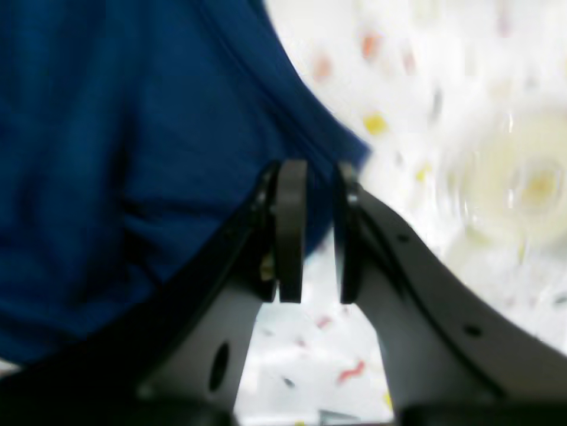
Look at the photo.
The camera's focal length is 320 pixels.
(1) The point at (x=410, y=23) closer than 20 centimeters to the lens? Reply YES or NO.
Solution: YES
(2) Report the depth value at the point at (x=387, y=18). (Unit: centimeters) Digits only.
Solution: 13.4
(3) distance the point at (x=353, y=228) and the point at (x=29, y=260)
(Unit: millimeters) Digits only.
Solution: 144
